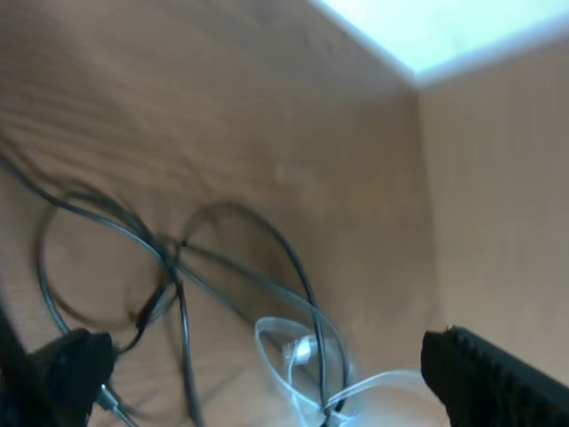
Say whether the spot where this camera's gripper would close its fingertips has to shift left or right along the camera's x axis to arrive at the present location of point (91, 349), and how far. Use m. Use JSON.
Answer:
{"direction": "left", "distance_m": 0.042}

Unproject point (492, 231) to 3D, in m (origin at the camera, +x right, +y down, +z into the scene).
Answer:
(0.435, 0.039, 0.821)

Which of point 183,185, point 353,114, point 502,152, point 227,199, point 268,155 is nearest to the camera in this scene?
point 183,185

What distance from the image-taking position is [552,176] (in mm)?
754

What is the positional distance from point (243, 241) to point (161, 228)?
10.7 centimetres

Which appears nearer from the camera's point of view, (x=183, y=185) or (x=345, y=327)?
(x=183, y=185)

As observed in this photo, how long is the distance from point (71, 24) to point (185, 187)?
0.562 feet

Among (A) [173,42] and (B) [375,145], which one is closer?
(A) [173,42]

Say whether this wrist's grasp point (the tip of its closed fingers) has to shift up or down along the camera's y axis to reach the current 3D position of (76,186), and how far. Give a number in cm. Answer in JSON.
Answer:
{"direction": "up", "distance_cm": 5.5}

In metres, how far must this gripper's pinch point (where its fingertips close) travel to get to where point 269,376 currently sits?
0.381

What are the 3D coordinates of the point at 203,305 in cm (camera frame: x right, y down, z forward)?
(-8.2, 9.2, 38.5)

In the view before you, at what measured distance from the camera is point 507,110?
0.810 meters

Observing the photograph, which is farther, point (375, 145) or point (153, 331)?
point (375, 145)

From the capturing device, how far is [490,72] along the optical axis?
2.736 feet

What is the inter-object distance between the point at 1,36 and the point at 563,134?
876mm

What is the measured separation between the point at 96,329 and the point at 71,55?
0.746ft

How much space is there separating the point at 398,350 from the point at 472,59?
640 mm

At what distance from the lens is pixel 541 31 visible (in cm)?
76.8

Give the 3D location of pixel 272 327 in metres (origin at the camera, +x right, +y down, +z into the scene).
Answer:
(-0.015, 0.136, 0.457)

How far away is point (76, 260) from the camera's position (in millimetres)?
296

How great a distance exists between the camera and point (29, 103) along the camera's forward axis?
0.284 m

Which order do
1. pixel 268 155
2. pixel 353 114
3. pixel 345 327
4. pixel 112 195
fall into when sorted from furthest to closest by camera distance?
pixel 353 114
pixel 345 327
pixel 268 155
pixel 112 195

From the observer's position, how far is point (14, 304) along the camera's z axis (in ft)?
0.855

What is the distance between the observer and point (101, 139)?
32.4 cm

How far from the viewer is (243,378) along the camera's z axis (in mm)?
413

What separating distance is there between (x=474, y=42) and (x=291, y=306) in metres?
0.686

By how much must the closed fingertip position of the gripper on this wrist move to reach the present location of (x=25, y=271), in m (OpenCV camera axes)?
(-0.182, 0.008, 0.173)
